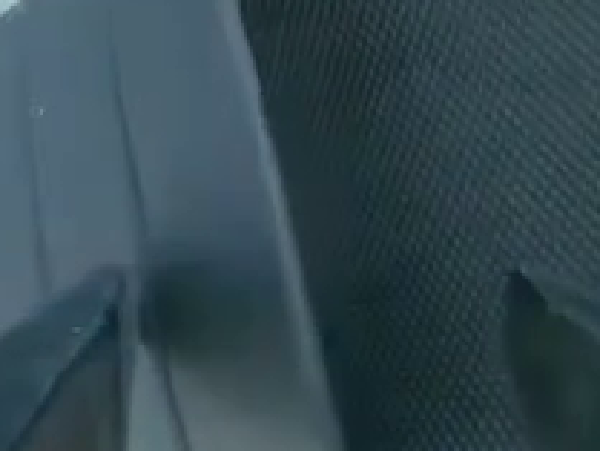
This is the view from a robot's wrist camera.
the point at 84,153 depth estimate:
12.4 centimeters
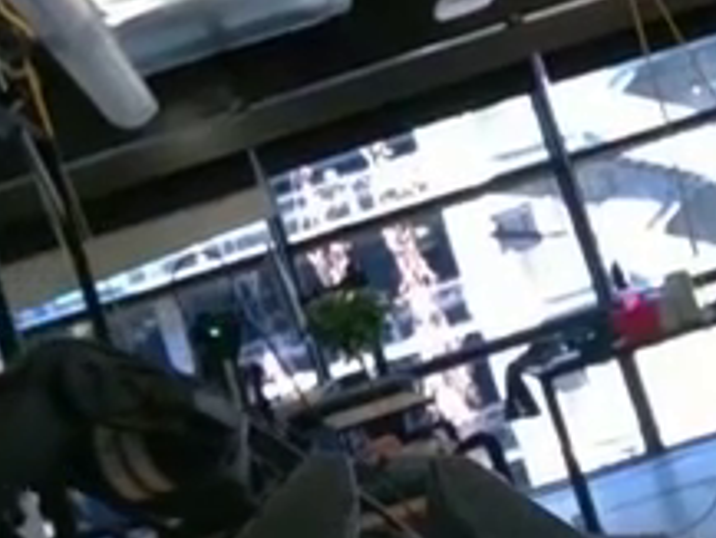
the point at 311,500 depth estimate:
9.1 centimeters
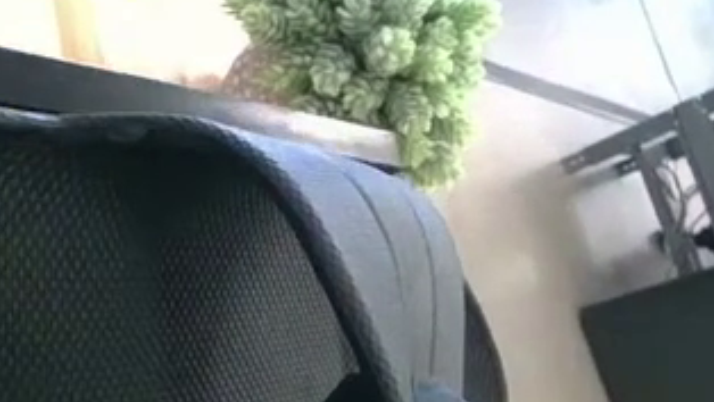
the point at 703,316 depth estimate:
293.9 centimeters
